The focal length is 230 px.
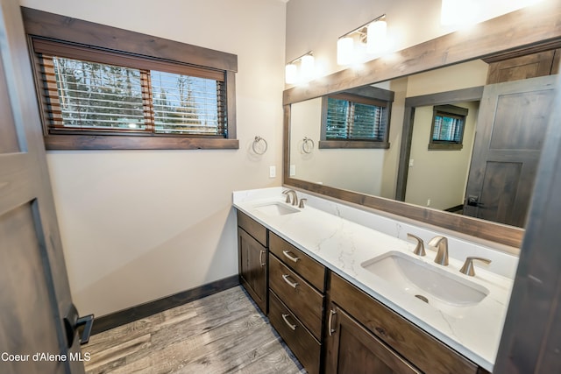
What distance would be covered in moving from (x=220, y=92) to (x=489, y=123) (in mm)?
1842

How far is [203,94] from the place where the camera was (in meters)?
1.97

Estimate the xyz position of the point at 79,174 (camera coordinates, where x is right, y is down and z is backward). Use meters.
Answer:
(-1.37, -0.08, -1.59)

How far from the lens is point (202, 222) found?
6.90ft

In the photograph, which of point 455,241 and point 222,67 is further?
point 222,67

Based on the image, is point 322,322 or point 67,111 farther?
point 67,111

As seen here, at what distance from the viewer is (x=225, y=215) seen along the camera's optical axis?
2.21 m

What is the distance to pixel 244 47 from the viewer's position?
204cm

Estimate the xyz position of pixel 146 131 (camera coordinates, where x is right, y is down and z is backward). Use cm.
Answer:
(-102, -42, -179)

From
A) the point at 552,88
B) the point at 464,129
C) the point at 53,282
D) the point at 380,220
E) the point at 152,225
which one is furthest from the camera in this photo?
the point at 152,225

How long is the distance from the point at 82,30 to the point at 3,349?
1832 mm

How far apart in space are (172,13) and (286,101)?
3.61ft

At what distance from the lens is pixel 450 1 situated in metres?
1.05

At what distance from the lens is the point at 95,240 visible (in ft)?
5.60

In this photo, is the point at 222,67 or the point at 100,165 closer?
the point at 100,165

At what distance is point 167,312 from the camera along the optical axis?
6.66ft

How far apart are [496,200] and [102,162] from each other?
7.65 ft

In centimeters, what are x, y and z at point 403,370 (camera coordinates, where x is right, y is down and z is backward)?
(46, 68, -86)

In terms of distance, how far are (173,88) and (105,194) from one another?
94 cm

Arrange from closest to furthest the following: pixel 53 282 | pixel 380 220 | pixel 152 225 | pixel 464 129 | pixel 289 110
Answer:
1. pixel 53 282
2. pixel 464 129
3. pixel 380 220
4. pixel 152 225
5. pixel 289 110

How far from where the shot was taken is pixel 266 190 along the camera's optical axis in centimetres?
238

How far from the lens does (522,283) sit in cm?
34

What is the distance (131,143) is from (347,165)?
5.36 feet
